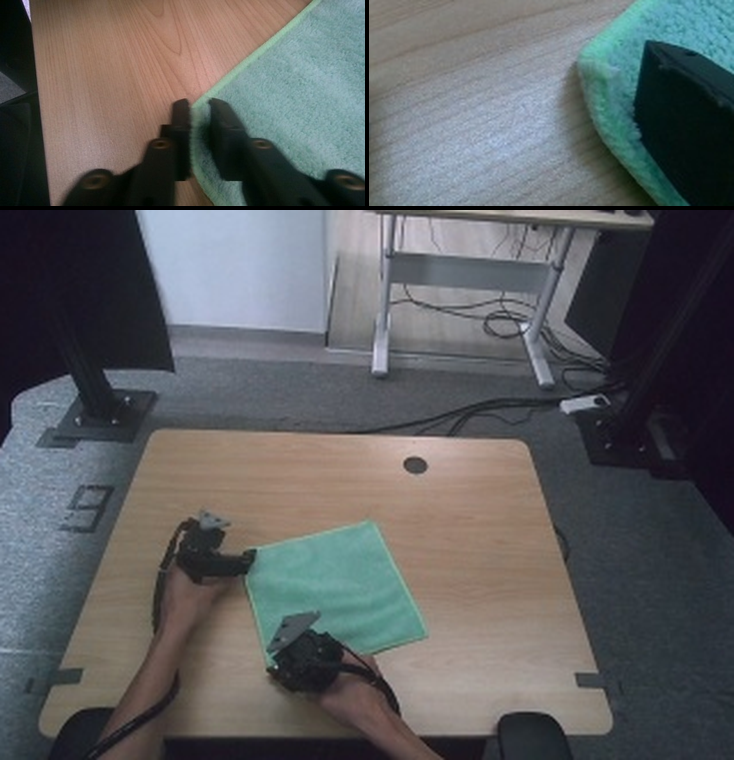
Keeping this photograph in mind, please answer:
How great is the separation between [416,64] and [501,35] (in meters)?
0.026

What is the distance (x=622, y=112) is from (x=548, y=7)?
1.67 inches

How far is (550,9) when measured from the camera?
12.1 cm

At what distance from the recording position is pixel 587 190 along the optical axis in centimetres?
10.3

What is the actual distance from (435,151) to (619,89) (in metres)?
0.049

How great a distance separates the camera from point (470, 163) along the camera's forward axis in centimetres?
9.9

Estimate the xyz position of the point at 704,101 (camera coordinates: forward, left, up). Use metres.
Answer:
(0.078, -0.027, 0.000)

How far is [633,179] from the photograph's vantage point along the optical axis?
103 millimetres

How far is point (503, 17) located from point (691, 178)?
67 millimetres

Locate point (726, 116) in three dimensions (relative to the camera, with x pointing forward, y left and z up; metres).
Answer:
(0.073, -0.029, -0.002)

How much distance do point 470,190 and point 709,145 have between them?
5.3 centimetres

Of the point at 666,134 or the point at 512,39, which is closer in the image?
the point at 666,134

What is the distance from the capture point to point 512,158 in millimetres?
102

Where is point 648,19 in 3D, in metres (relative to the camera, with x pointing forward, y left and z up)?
(0.110, -0.025, 0.023)

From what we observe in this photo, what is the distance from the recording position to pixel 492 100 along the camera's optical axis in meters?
0.107

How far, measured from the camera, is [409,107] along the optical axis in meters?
0.101

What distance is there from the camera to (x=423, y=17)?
0.368ft

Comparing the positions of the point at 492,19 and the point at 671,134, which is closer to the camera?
the point at 671,134

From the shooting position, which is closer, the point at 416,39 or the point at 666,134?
the point at 666,134

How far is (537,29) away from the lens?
118mm

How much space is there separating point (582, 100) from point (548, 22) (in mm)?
28
